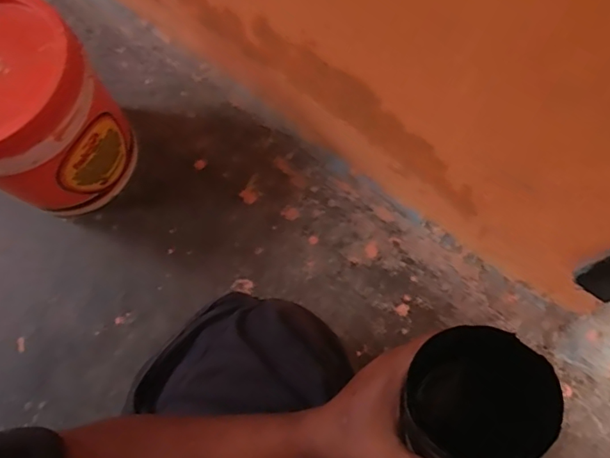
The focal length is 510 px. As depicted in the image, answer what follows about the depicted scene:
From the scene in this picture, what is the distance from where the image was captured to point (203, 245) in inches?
25.76

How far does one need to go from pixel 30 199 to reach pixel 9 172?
8.7 cm

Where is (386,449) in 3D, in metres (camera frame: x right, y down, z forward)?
(0.055, 0.147, 0.334)

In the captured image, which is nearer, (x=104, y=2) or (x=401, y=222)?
(x=401, y=222)

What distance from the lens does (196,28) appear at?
2.211 ft

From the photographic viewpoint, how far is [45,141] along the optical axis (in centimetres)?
52.3

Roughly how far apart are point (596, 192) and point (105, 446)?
1.347 feet

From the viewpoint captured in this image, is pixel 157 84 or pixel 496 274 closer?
pixel 496 274

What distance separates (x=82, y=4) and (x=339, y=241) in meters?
0.555

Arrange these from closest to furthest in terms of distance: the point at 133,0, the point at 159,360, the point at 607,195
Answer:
the point at 607,195, the point at 159,360, the point at 133,0

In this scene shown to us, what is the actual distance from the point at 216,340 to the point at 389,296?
238 mm

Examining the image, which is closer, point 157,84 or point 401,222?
point 401,222

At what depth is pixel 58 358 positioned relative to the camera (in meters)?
0.624

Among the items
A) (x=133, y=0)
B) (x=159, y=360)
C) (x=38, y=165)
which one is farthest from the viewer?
(x=133, y=0)

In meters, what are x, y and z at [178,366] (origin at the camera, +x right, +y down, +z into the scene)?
(-0.112, 0.122, 0.452)

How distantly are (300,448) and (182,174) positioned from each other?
1.390ft

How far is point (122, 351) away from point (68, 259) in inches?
5.45

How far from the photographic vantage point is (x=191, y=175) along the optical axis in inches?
26.86

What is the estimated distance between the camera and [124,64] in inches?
29.48

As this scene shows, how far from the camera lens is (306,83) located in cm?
57.8

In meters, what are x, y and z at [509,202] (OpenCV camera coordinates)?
(0.194, -0.025, 0.475)

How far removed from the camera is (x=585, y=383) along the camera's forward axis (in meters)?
0.556

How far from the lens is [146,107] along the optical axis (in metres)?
0.760
